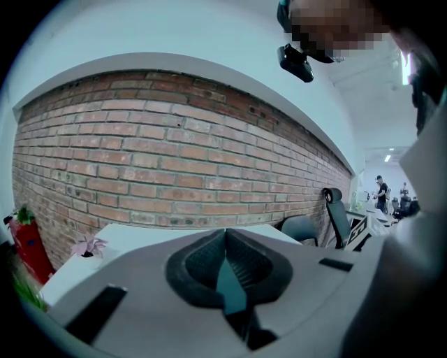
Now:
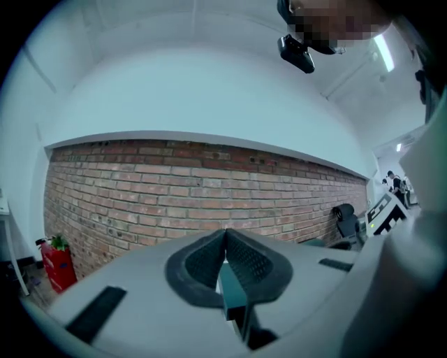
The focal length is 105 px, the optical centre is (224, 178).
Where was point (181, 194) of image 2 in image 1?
[154, 135]
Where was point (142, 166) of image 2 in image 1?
[111, 102]
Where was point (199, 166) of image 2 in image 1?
[183, 102]
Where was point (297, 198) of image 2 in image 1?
[293, 167]
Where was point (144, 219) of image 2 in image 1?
[105, 170]
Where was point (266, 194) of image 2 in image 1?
[263, 153]
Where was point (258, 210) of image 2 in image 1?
[252, 171]
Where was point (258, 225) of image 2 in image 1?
[250, 189]
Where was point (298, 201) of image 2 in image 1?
[294, 171]
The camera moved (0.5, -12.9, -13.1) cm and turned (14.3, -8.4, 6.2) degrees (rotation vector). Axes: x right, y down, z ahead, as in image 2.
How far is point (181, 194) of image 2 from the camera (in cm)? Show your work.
Same point in image 1: (154, 135)
Lens distortion: too large to triangulate
Estimated depth ≈ 54.7 cm
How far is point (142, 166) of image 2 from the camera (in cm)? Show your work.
Same point in image 1: (111, 102)
Lens distortion: too large to triangulate
Estimated depth ≈ 53.0 cm
